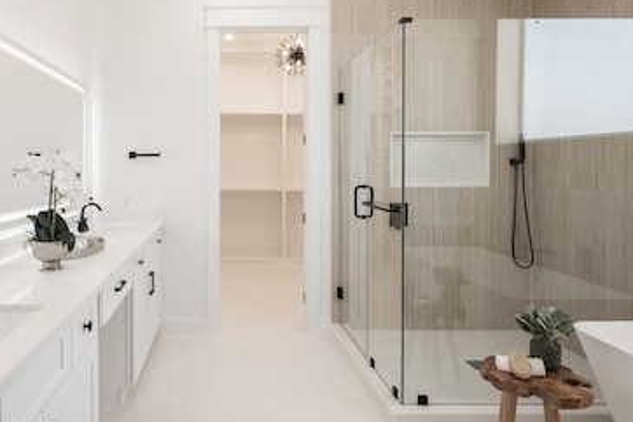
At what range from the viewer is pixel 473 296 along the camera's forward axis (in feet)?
9.75

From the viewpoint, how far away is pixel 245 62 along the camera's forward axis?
19.4ft

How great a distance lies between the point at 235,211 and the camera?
6172mm

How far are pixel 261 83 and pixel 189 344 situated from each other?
3613 millimetres

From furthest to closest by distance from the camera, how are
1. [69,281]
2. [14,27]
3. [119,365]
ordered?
1. [119,365]
2. [14,27]
3. [69,281]

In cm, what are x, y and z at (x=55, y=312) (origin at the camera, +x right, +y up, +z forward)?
(-75, -29, 128)

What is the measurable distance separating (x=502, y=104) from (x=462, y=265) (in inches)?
37.3

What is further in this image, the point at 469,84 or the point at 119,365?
the point at 469,84

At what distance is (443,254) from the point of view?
9.39ft

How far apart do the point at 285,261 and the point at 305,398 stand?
3.47m

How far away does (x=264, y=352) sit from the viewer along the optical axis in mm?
3392

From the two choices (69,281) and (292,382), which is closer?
(69,281)

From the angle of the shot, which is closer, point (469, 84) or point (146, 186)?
point (469, 84)

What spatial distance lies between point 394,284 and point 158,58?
2.33 m

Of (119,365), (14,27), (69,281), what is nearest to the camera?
(69,281)

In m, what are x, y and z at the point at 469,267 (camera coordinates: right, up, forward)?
(0.81, -0.30, 2.95)

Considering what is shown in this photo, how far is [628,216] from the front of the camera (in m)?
3.01

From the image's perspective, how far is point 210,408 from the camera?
257 cm

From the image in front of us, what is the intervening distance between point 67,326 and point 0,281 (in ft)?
1.76

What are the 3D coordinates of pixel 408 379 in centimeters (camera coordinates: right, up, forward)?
(43, -86, 273)

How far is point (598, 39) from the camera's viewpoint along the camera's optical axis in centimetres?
293

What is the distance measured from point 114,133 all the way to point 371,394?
248 cm

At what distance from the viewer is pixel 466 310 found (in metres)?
2.94
